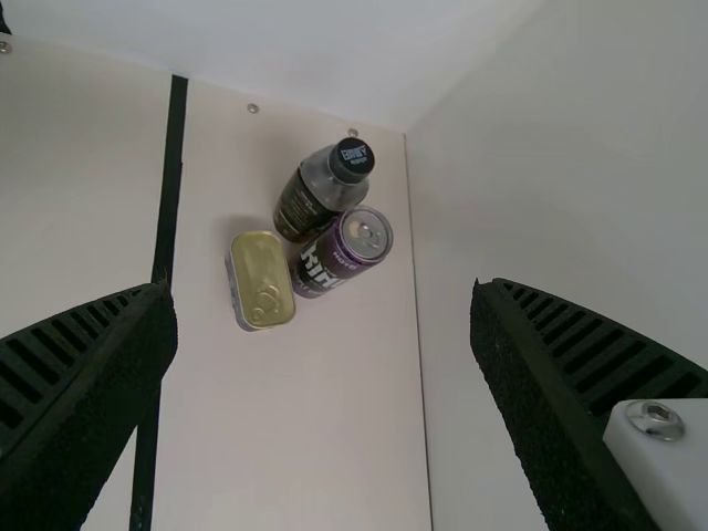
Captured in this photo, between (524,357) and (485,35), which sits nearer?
(524,357)

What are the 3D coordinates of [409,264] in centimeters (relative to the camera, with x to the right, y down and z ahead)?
(7.5, 0.0, 59.1)

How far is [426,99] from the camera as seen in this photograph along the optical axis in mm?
580

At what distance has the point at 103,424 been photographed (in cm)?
7.8

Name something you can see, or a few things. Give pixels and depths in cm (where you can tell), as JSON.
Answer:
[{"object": "black-capped bottle", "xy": [322, 194], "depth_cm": 41.5}, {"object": "purple-and-black can", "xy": [341, 252], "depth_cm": 38.6}, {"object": "ring-pull tin", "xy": [262, 282]}]

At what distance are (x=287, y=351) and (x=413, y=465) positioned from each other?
0.204 m

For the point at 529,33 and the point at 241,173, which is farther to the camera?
the point at 241,173

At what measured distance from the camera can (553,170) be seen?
0.397 meters

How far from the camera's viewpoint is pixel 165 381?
1.382 ft

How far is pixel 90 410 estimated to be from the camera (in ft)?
0.243

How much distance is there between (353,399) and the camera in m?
0.501

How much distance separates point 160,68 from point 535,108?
1.375ft

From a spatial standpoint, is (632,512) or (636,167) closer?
(632,512)

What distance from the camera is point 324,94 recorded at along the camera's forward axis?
1.847 ft

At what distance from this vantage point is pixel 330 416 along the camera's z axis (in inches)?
19.03

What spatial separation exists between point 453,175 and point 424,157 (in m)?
0.075

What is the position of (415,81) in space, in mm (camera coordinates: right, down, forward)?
(77, -232, 547)

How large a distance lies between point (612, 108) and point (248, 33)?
0.365m
